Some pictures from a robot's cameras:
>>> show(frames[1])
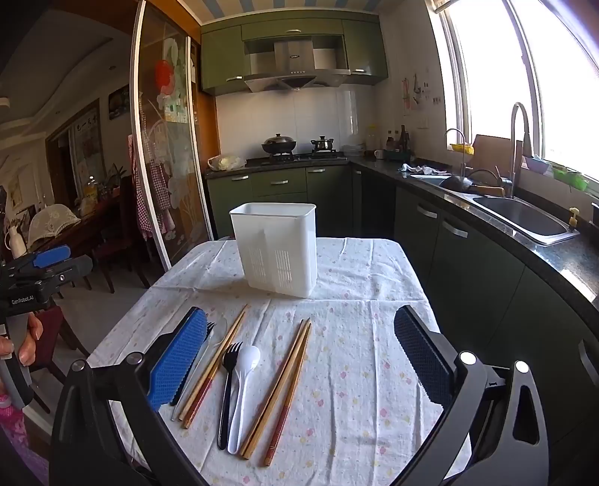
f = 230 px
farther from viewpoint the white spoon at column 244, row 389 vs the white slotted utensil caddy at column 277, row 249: the white slotted utensil caddy
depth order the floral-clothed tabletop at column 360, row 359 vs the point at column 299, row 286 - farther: the point at column 299, row 286
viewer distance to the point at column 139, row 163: 93.6cm
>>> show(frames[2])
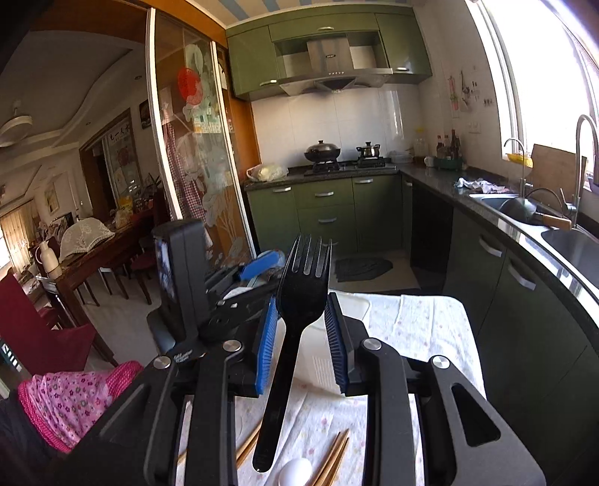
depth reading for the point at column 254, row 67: 152.5cm
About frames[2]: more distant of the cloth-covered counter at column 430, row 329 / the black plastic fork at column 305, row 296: the cloth-covered counter
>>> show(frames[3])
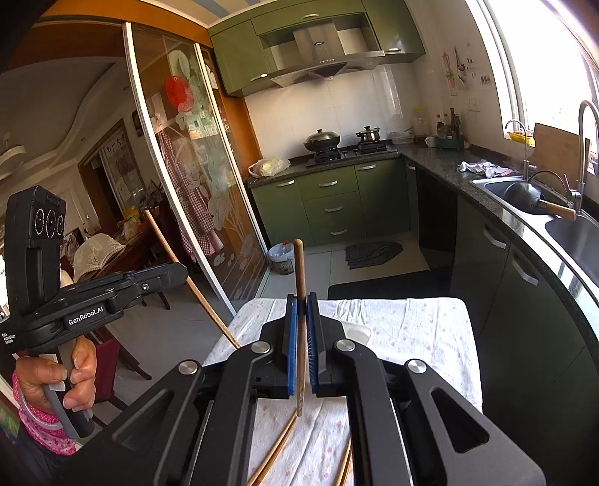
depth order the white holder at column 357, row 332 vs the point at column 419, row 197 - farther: the point at column 419, row 197
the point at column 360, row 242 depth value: 204.8cm
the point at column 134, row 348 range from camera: 156.2cm
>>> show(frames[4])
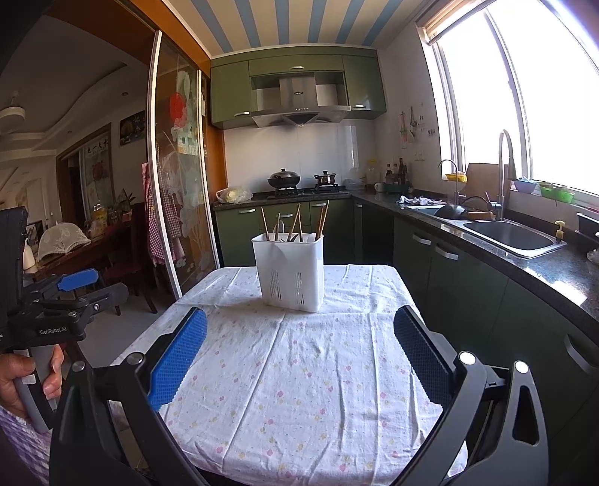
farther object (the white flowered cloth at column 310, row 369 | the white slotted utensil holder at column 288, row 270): the white slotted utensil holder
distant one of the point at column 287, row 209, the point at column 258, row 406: the point at column 287, row 209
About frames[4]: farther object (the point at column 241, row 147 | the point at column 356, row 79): the point at column 241, row 147
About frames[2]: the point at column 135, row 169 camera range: 255.5cm
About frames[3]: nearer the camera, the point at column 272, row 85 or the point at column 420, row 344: the point at column 420, row 344
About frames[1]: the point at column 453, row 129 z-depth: 108.0cm
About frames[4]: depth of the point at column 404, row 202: 131.9cm
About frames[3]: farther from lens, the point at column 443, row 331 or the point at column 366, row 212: the point at column 366, row 212
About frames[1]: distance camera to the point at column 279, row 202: 197.9cm
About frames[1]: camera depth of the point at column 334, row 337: 31.8cm
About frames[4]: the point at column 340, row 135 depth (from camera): 234.9cm
